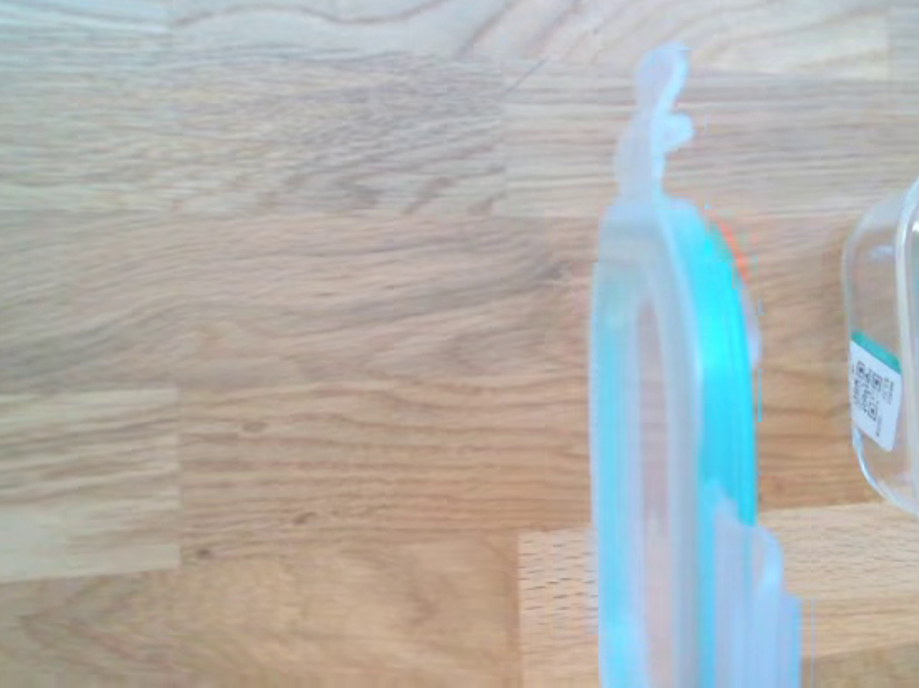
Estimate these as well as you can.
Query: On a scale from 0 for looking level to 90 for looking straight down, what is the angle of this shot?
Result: 74°
